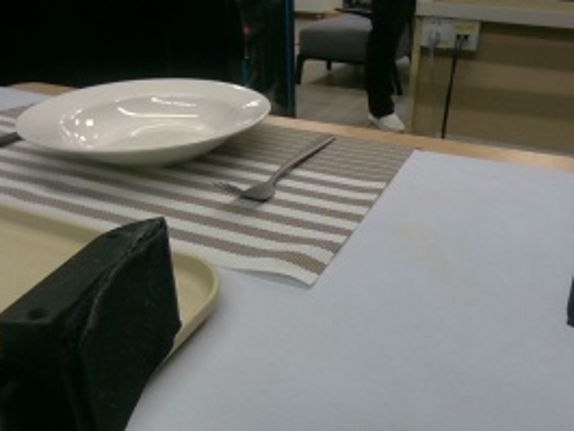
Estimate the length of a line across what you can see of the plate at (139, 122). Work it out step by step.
Physical span ≈ 19.7 cm
Edges: (16, 129), (262, 117)
Apparent span = √((262 − 16)² + (129 − 117)²) = 246 px
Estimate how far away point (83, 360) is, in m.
0.066
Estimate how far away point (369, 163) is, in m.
0.421
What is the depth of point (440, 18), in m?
1.420
